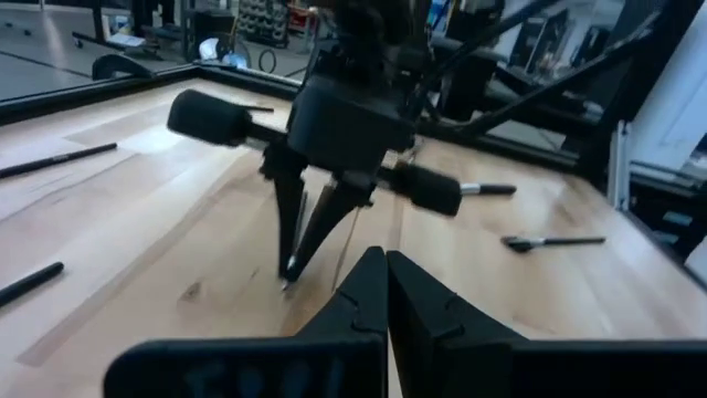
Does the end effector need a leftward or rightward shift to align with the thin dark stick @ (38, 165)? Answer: Left.
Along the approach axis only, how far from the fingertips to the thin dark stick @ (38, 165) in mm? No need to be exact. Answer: Approx. 194 mm.
